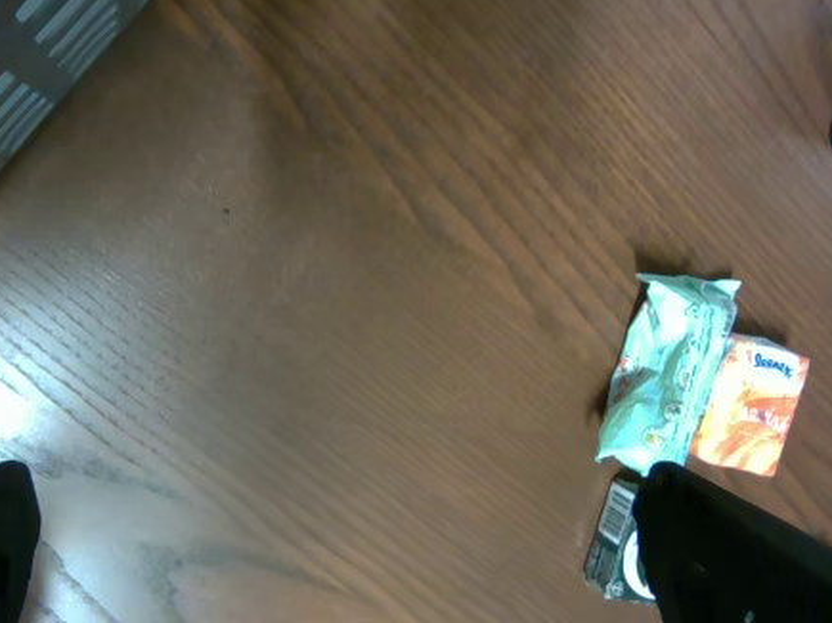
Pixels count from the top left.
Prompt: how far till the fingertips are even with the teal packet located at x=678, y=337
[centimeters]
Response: 21.3 centimeters

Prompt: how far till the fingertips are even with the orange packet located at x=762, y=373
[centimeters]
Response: 22.0 centimeters

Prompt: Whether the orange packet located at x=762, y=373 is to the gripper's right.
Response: Yep

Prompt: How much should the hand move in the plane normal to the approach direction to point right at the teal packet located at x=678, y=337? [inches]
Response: Right: 7.3 inches, down: 4.0 inches

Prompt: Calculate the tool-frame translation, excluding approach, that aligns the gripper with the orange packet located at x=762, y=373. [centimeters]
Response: Right: 24.4 centimeters, down: 12.9 centimeters

